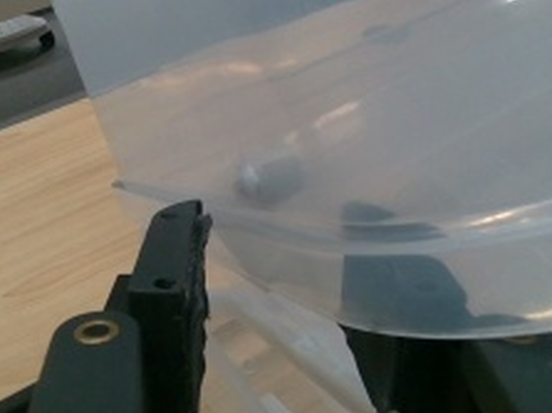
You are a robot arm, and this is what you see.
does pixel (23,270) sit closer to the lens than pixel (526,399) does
no
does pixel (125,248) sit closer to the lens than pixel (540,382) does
no
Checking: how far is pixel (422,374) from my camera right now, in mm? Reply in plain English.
The camera's distance to pixel (422,374) comes out to 79 mm.
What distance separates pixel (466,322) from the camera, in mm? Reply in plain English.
The z-distance from the camera to pixel (466,322) is 76 mm.
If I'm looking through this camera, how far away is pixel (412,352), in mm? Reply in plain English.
The z-distance from the camera to pixel (412,352) is 79 mm.
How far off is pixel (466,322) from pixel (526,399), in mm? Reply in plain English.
The distance separating pixel (526,399) and pixel (466,322) is roughly 15 mm.
